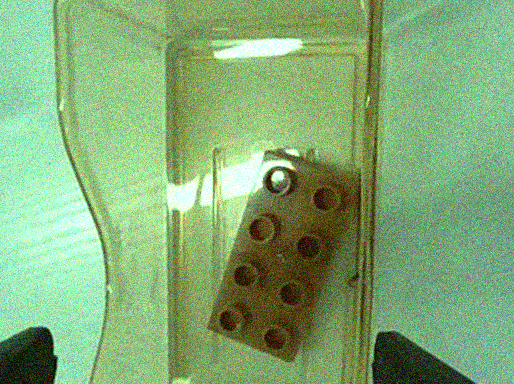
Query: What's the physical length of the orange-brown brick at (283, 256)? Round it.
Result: 6 centimetres
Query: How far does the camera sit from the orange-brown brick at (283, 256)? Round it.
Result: 21 centimetres
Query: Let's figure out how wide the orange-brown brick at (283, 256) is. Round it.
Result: 3 centimetres
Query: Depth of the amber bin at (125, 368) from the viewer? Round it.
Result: 25 centimetres
